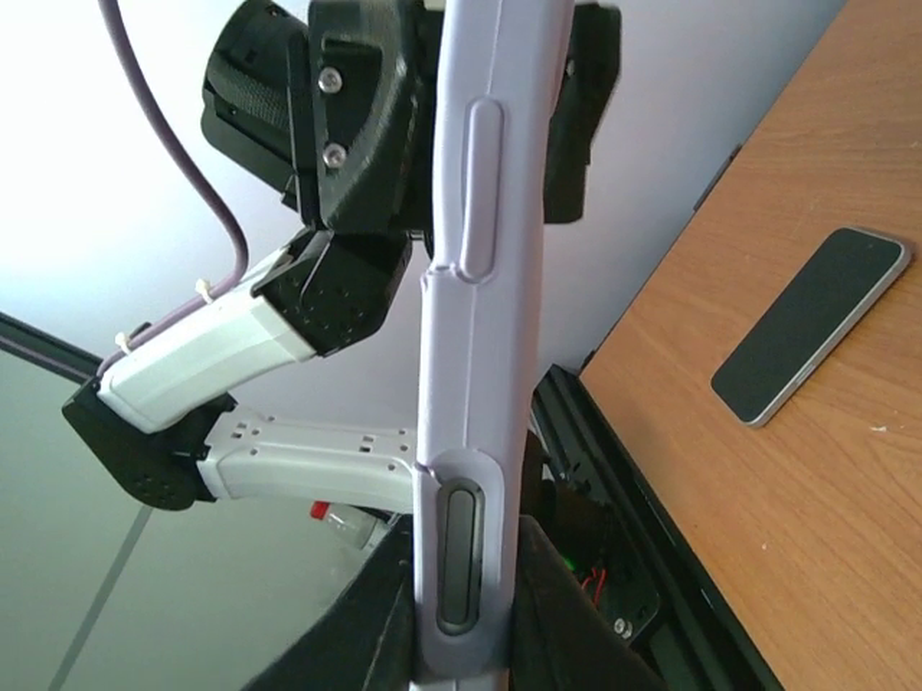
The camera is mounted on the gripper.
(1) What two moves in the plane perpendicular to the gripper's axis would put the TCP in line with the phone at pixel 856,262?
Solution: right by 253 millimeters, then down by 49 millimeters
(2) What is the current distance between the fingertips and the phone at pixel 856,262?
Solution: 381 millimeters
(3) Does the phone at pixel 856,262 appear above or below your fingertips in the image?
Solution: above
